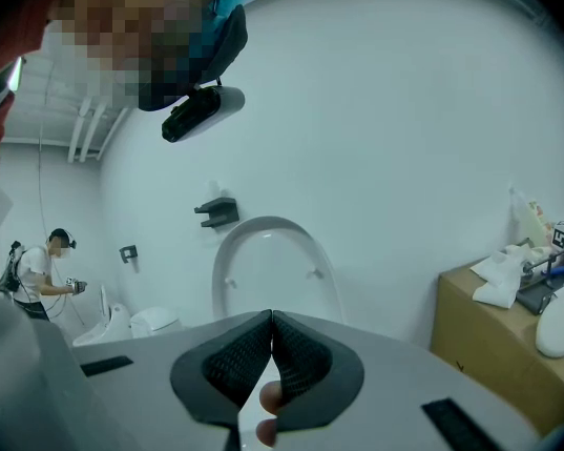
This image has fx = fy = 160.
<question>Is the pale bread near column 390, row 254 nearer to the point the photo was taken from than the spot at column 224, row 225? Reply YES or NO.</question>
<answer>No pale bread in view</answer>
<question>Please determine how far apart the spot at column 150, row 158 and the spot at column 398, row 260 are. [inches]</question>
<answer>60.3</answer>
